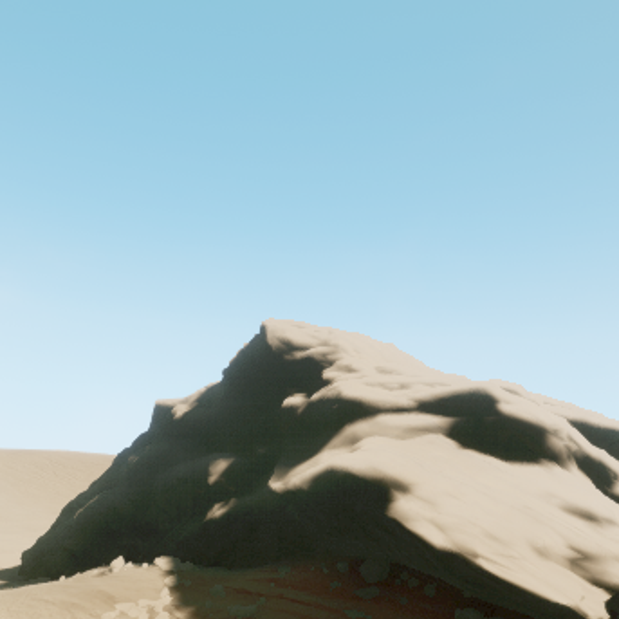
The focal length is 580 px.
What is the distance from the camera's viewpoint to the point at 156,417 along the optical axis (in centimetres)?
5092

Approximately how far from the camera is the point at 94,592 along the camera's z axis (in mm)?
25868

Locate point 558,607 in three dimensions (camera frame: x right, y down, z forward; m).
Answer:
(8.12, 9.90, 18.93)

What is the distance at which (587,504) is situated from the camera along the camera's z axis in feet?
82.8

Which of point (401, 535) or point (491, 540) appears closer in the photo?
point (491, 540)

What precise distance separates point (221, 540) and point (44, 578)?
11.4m

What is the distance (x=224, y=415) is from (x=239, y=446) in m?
4.39

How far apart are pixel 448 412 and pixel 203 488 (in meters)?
15.5

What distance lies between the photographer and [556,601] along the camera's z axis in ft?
62.0

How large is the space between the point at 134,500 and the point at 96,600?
512 inches

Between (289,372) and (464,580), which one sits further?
(289,372)

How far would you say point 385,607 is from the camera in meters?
22.0

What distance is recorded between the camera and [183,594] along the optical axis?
25.5m

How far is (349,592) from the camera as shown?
2316cm

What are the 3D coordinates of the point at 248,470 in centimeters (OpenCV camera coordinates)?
(-395, 1022, 3510)

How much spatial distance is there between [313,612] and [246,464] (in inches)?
574

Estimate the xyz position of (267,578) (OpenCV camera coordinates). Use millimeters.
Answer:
(-1967, 12518, 25378)

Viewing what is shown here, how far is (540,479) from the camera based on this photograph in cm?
2741

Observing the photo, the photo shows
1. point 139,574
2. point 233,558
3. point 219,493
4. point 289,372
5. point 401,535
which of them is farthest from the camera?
point 289,372

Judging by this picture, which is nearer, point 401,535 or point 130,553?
point 401,535

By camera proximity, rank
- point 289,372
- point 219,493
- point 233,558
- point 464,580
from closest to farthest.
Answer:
1. point 464,580
2. point 233,558
3. point 219,493
4. point 289,372

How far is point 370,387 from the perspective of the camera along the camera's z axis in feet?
123

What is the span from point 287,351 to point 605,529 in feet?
86.0
